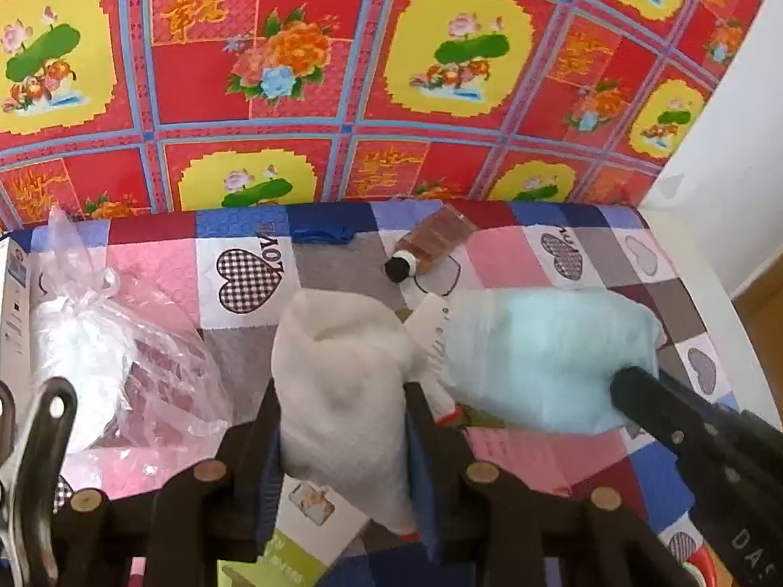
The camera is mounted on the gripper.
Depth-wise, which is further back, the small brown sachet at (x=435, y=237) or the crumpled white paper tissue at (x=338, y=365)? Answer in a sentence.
Of the small brown sachet at (x=435, y=237) and the crumpled white paper tissue at (x=338, y=365), the one with the larger depth is the small brown sachet.
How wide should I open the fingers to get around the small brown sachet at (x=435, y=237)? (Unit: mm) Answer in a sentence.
To fit around the small brown sachet at (x=435, y=237), the fingers should spread 36 mm.
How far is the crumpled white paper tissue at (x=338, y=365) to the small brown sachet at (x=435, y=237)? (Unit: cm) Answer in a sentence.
Taking depth into account, the crumpled white paper tissue at (x=338, y=365) and the small brown sachet at (x=435, y=237) are 26.3 cm apart.
